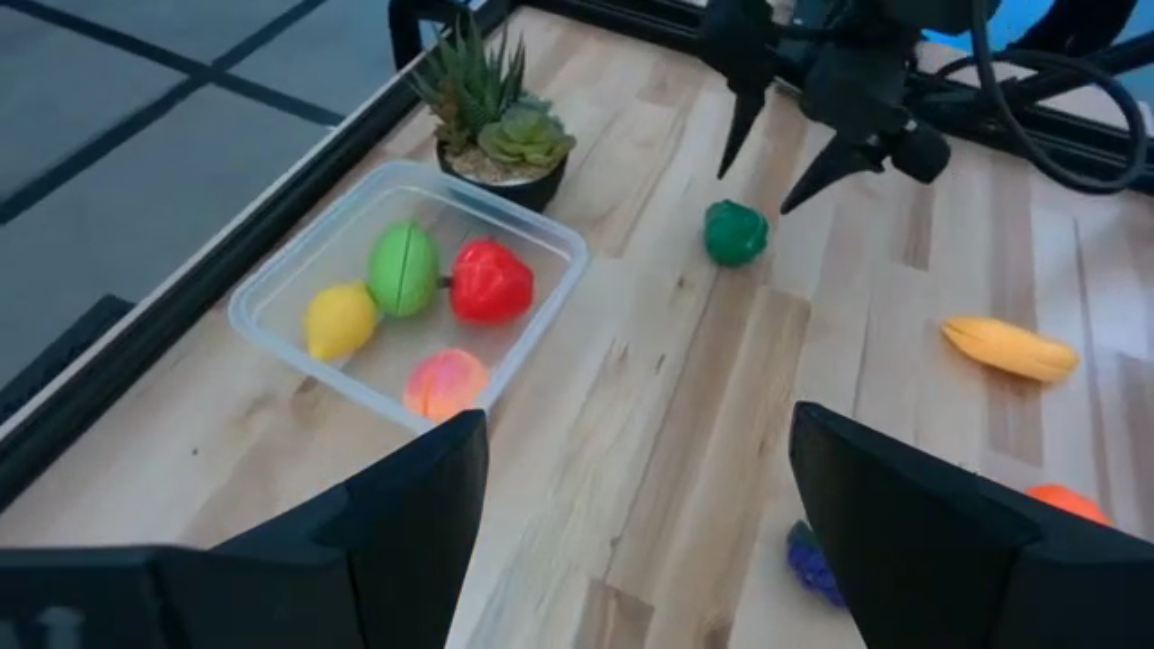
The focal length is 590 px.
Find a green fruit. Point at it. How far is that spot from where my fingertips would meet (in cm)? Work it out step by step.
Where the fingertips would meet: at (636, 433), depth ~ 11.0 cm
Green fruit: at (402, 260), depth ~ 39.4 cm
Forward = object depth - fingertip depth = 39.4 - 11.0 = 28.4 cm
Right of the fingertips ~ -13.1 cm
Down from the fingertips ~ -6.7 cm
Distance = sqrt(forward**2 + right**2 + down**2) = sqrt(28.4**2 + (-13.1)**2 + (-6.7)**2) = 32.0 cm
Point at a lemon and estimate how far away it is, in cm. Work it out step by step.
Location: (343, 309)
Edges: (305, 326), (376, 315)
Size in pixels = sqrt((376 - 305)**2 + (326 - 315)**2) = 72 px
Actual size ~ 4.4 cm
Depth = focal length * actual size / size in pixels = 590 * 4.4 / 72 = 36.1 cm
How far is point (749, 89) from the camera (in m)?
0.400
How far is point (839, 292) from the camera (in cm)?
47.8
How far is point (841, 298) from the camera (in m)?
0.474
